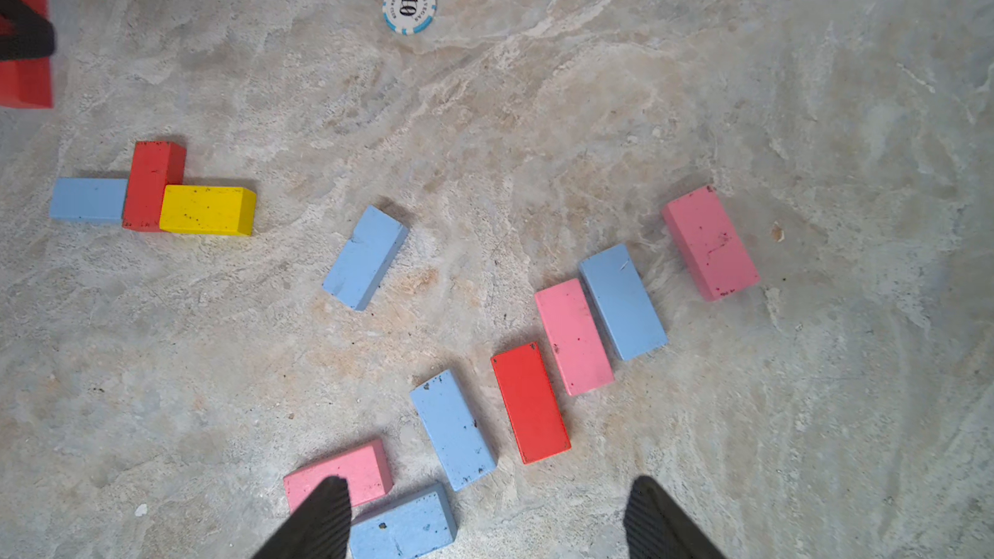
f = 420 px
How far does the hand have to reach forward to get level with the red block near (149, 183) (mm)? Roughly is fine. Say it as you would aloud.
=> two hundred twenty-seven millimetres
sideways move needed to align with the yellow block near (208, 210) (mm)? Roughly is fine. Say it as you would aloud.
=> one hundred ninety-three millimetres left
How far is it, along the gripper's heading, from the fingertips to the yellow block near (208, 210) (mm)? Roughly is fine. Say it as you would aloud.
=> two hundred eleven millimetres
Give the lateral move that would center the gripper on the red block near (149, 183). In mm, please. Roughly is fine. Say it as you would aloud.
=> two hundred forty-two millimetres left
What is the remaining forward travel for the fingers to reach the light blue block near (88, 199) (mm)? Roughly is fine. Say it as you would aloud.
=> two hundred twenty-seven millimetres
